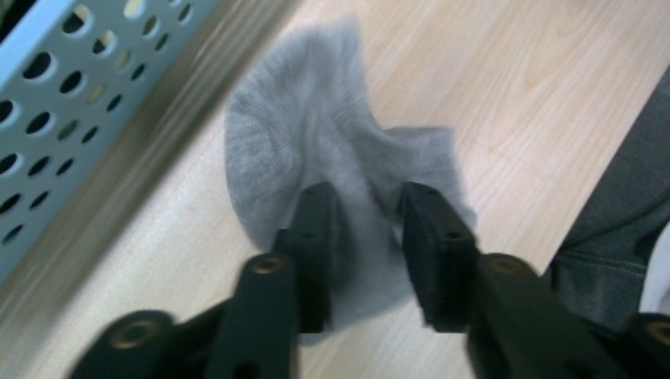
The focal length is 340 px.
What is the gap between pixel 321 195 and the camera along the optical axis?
0.11 metres

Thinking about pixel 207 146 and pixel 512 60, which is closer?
pixel 207 146

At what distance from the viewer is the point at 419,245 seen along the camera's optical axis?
3.51 inches

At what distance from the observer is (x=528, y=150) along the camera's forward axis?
0.19 m

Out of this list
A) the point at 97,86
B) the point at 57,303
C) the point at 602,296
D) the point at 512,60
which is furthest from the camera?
the point at 602,296

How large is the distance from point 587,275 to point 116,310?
35.6 cm

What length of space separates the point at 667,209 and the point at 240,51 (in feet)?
1.22

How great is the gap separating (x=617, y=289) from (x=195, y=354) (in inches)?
14.52

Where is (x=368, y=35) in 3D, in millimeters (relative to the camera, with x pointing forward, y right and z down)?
(175, 17, -79)

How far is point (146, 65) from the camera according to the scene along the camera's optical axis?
0.439 feet

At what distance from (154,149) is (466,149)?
15.8cm

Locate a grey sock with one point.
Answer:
(316,150)

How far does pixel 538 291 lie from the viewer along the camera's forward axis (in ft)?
0.21

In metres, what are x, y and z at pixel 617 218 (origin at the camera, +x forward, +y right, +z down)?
(0.301, 0.249, 0.026)

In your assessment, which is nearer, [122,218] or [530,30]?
[122,218]

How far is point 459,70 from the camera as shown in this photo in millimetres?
186

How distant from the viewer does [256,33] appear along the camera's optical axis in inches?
6.45

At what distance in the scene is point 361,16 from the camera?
0.571ft
